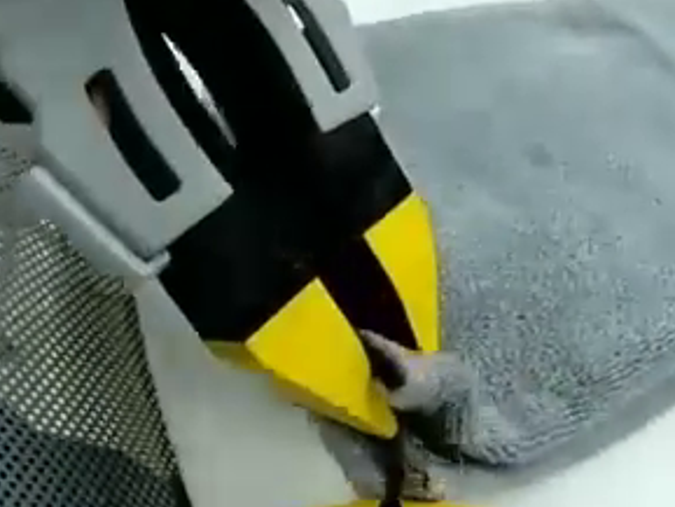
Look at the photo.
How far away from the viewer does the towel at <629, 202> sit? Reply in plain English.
Along the camera's viewing axis, the towel at <629, 202> is 14.2 centimeters out.
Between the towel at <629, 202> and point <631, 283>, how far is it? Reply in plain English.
Measured point to point, point <631, 283> and the towel at <629, 202> are 3.2 centimeters apart.
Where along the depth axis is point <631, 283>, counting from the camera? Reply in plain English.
The range from the camera to point <631, 283> is 12.6 centimeters.
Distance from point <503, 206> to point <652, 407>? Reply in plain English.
Point <503, 206> lies at a distance from point <652, 407> of about 7.8 centimeters.
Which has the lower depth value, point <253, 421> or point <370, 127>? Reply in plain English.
Depth-wise, of point <253, 421> and point <370, 127>, the nearer is point <370, 127>.
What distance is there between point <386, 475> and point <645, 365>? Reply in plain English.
The Euclidean distance from point <386, 475> to point <645, 365> measures 7.7 centimeters.
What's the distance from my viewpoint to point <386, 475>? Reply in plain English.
The picture puts point <386, 475> at a depth of 11.9 centimeters.
